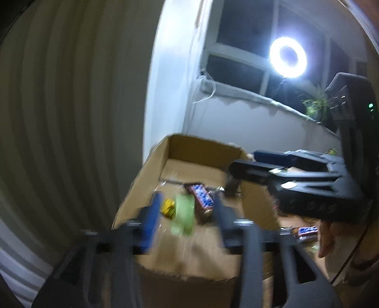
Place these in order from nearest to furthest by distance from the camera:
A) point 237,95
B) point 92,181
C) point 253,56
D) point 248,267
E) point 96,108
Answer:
point 248,267, point 96,108, point 92,181, point 237,95, point 253,56

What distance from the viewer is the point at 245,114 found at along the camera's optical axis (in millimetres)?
771

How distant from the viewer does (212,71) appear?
52.62 inches

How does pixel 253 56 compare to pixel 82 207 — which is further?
pixel 253 56

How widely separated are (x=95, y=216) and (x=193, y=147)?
290mm

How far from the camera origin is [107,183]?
8.91 inches

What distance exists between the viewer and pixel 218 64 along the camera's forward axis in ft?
4.24

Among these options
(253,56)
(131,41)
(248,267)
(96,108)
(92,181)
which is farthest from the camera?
(253,56)

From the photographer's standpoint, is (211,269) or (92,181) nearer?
(211,269)

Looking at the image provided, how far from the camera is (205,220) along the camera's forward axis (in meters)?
0.20

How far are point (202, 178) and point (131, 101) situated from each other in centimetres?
19.9

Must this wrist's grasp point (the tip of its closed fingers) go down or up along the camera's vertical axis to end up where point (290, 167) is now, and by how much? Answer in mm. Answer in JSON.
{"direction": "up", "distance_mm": 23}

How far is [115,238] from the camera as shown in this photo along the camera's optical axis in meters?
0.06

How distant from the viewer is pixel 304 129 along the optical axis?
74.3 cm

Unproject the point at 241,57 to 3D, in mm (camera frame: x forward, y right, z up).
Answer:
(1184, 560, 1051)

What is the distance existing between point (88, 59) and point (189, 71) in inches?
17.41

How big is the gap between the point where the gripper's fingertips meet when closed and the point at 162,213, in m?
0.09

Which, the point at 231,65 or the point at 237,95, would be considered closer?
the point at 237,95

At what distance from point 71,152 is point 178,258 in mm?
226

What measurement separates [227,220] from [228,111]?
789mm

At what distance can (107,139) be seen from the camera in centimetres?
18.0

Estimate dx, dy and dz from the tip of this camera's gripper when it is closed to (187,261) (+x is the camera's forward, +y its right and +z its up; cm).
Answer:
(1.1, 0.0, -8.8)

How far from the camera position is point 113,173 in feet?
0.69

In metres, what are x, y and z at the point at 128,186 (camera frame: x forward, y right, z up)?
(0.220, -0.094, -0.046)

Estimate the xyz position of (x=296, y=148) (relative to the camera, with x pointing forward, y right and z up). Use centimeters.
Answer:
(81.4, 77.2, 6.9)

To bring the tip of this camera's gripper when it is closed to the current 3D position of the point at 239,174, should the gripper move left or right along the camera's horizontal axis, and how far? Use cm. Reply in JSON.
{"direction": "right", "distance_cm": 5.1}

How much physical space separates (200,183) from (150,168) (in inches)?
3.59
